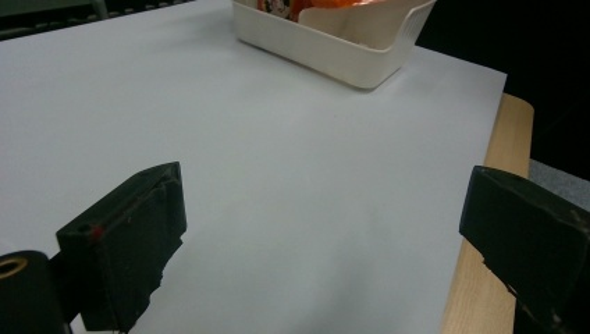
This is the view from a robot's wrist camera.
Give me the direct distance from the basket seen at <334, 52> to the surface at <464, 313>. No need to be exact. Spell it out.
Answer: Twenty-seven centimetres.
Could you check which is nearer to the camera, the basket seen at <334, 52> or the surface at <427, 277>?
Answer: The surface at <427, 277>.
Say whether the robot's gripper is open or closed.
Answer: It is open.
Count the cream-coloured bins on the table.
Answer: There is one cream-coloured bin.
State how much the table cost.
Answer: Can't tell from the photo.
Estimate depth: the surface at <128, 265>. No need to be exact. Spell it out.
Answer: Six centimetres.
